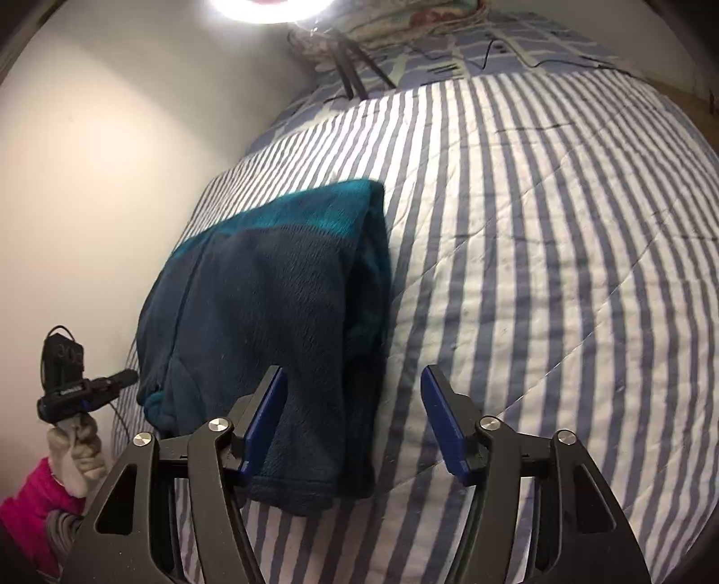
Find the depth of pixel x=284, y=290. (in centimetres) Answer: 16.2 centimetres.
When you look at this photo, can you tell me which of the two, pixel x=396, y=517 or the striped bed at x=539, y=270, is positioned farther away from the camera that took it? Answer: The striped bed at x=539, y=270.
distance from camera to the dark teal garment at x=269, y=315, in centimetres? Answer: 16.2 centimetres.
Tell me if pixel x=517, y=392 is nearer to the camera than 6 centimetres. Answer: No.
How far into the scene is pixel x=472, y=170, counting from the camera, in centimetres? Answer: 23.0 centimetres.
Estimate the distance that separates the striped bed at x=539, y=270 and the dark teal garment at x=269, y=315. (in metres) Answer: 0.177 metres.
